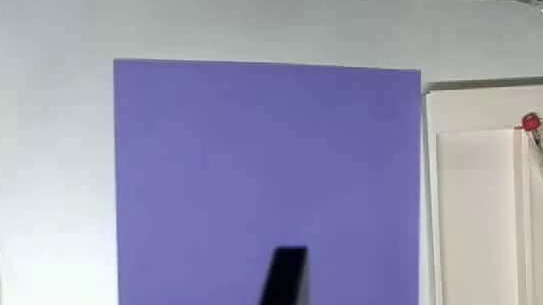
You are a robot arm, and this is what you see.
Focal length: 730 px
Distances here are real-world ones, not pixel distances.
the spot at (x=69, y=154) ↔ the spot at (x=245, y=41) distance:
16.8 centimeters.
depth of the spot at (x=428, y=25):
63.9 centimeters.
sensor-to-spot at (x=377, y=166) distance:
63.8 centimeters.
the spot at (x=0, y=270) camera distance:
61.2 centimeters.
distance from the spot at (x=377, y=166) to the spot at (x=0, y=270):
31.8 centimeters.
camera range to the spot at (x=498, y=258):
64.7 centimeters.
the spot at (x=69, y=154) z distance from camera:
61.4 centimeters.
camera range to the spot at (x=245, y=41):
62.5 centimeters.
